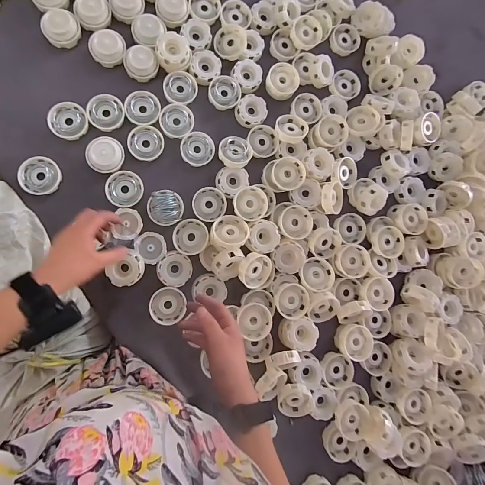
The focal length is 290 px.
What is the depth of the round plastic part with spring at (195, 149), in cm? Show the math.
Edges: (197, 131), (197, 167)
Physical span ≈ 7.1 cm
Span in pixels = 167 - 131 = 36 px
Depth = focal length · physical span / span in pixels = 290 · 7.1 / 36 = 57.2 cm
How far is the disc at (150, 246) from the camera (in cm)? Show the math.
Edges: (151, 232), (151, 265)
Physical span ≈ 6.1 cm
Span in pixels = 265 - 232 = 33 px
Depth = focal length · physical span / span in pixels = 290 · 6.1 / 33 = 53.6 cm
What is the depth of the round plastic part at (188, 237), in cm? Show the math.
Edges: (172, 237), (209, 237)
Physical span ≈ 7.0 cm
Span in pixels = 209 - 172 = 37 px
Depth = focal length · physical span / span in pixels = 290 · 7.0 / 37 = 54.9 cm
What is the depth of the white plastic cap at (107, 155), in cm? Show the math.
Edges: (85, 155), (125, 155)
Physical span ≈ 7.3 cm
Span in pixels = 125 - 85 = 40 px
Depth = focal length · physical span / span in pixels = 290 · 7.3 / 40 = 52.9 cm
